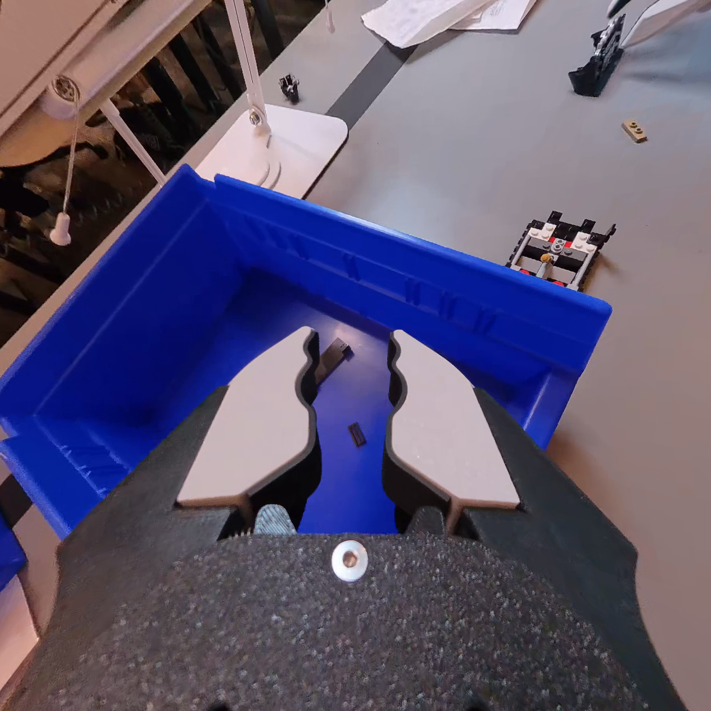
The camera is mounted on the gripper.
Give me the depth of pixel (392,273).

~18.2 cm

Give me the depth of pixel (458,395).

~9.0 cm

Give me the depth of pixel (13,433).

~18.4 cm

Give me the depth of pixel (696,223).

~22.5 cm

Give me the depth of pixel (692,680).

~15.2 cm

